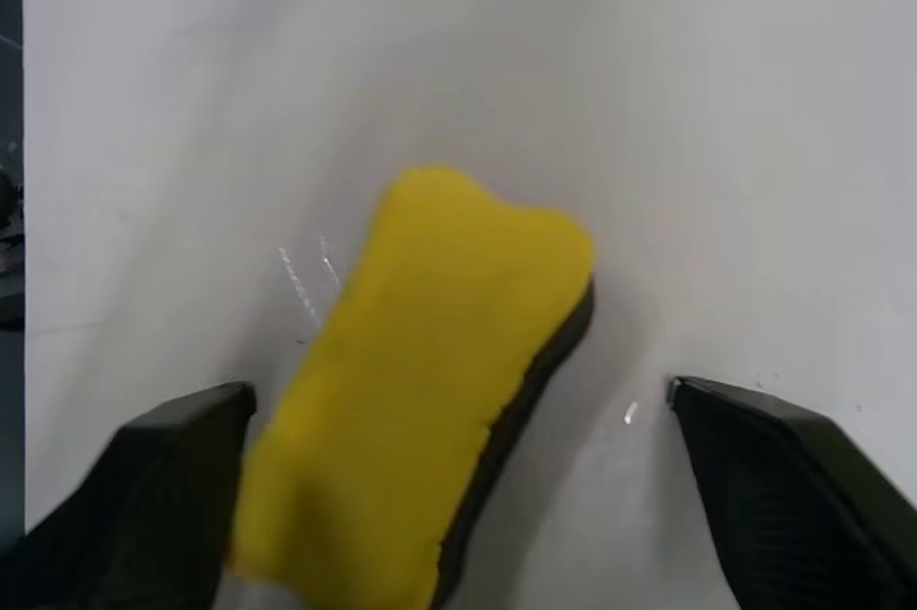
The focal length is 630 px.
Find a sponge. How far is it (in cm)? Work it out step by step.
Pixel: (375, 463)
Edge pixels: (309, 605), (512, 207)
Size in the image = √((512 − 309)² + (605 − 207)²) = 447 px
True size ≈ 6.5 cm
Distance = focal length × true size / size in the image = 630 × 6.5 / 447 = 9.2 cm
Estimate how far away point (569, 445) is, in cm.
10.4
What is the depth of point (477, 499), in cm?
10.0
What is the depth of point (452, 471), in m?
0.09
